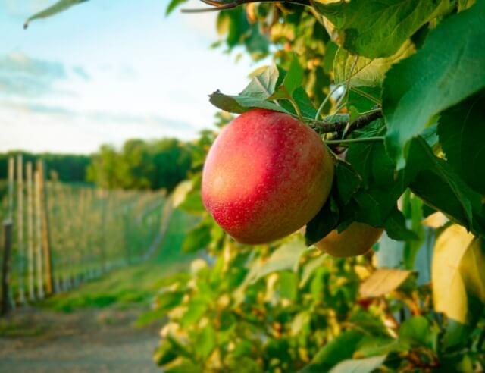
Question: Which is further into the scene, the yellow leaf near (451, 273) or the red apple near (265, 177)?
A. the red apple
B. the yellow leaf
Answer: B.

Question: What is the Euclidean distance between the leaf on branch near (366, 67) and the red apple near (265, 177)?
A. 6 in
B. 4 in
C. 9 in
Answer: B.

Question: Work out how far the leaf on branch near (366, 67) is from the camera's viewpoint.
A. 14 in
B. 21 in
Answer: B.

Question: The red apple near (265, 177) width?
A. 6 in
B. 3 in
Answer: B.

